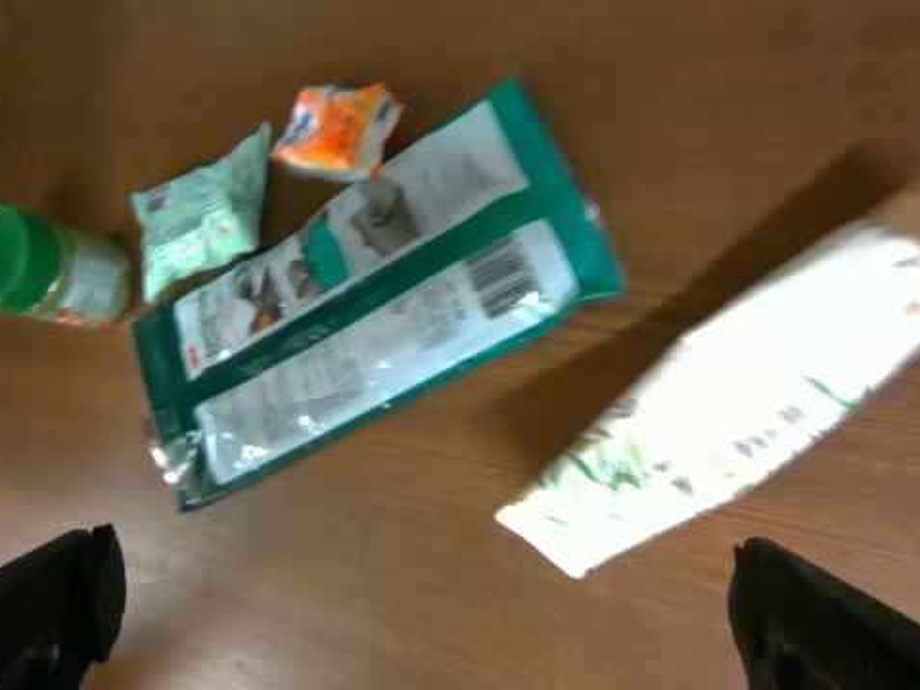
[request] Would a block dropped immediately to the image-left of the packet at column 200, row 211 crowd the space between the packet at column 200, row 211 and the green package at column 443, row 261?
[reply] No.
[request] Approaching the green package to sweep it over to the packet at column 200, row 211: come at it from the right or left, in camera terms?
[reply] Right.
